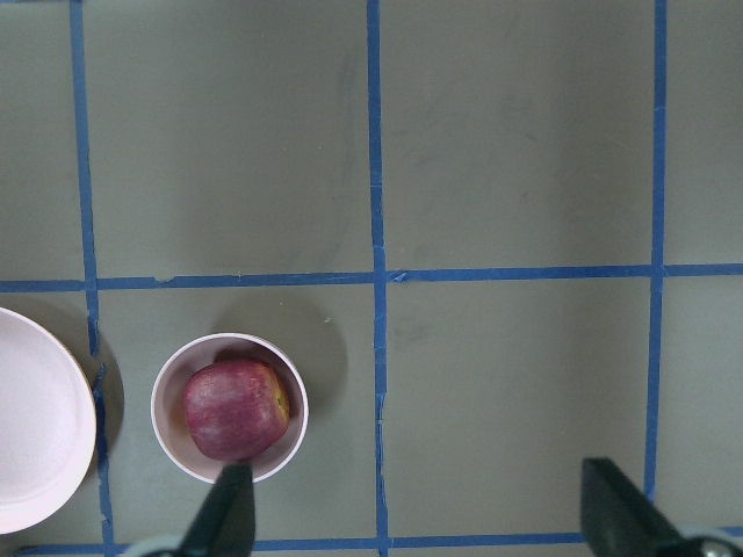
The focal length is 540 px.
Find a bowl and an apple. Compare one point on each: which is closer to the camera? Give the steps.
Bowl: at (48, 409), depth ≈ 45.8 cm
Apple: at (236, 400), depth ≈ 39.9 cm
Comparison: 39.9 < 45.8
Closer: apple
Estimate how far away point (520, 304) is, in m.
0.455
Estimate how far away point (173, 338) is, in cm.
45.8
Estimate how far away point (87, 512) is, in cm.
47.2
